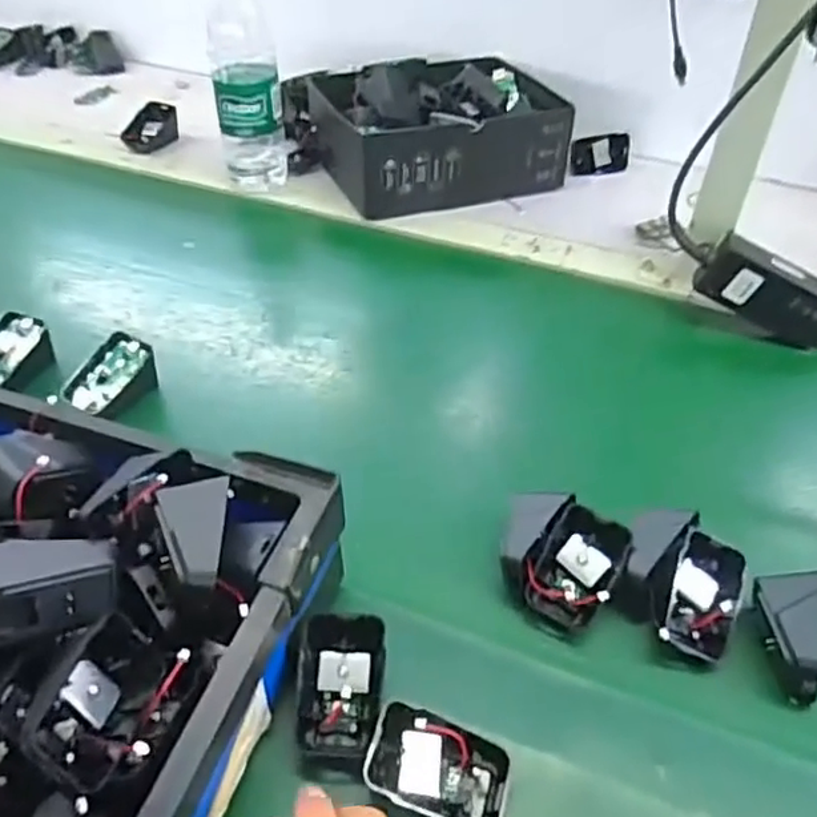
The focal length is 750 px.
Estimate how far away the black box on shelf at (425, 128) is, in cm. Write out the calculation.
Endpoints: (317, 150), (575, 110)
Physical span ~ 28.8 cm
Apparent span = sqrt((575 - 317)**2 + (150 - 110)**2) = 261 px
Depth = focal length * physical span / apparent span = 750 * 28.8 / 261 = 82.8 cm
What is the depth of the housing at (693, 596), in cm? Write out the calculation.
Endpoints: (695, 512), (695, 659)
Physical span ~ 8.9 cm
Apparent span = 659 - 512 = 147 px
Depth = focal length * physical span / apparent span = 750 * 8.9 / 147 = 45.4 cm
